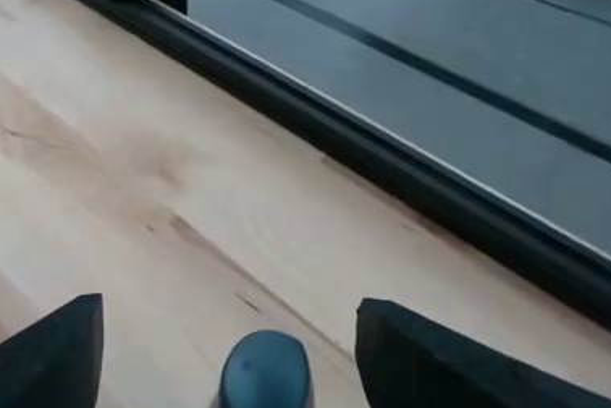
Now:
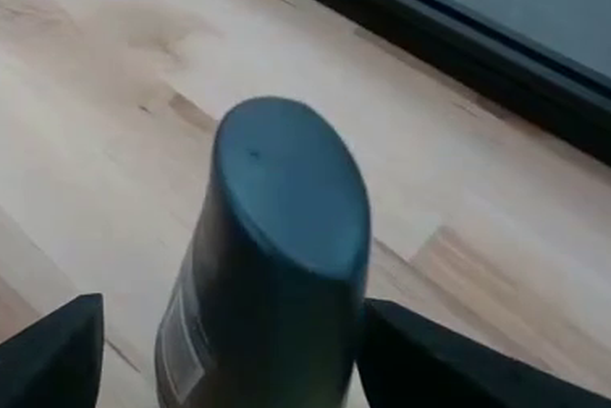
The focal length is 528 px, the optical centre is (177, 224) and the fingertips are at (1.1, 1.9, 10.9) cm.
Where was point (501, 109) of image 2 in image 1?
[435, 226]
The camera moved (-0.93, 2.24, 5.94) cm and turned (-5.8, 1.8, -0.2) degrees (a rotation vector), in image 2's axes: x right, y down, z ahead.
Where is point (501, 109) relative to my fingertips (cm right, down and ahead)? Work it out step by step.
In image 1: (435, 226)
Lens distortion: small
Without the rotation = (435, 226) rotated by (5.8, -1.8, 0.2) degrees = (416, 174)
Disparity in x = 416 − 501 = -85 px
Pixels from centre = 416 − 177 = 239 px
Depth = (focal length × move right − pixels from centre × move ahead) ÷ disparity = (528 × (-0.93) − 239 × 5.94) ÷ (-85) = (-491.04 − 1419.66) ÷ (-85) = -1910.7 ÷ (-85) = 22.5 cm
Right of the camera ≈ 14.0 cm
Down from the camera ≈ -5.0 cm
Offset = (right, down, depth) − fingertips = (14.0, -5.0, 22.5) − (1.1, 1.9, 10.9) = (12.9, -6.9, 11.6) cm
Between the fingers? no
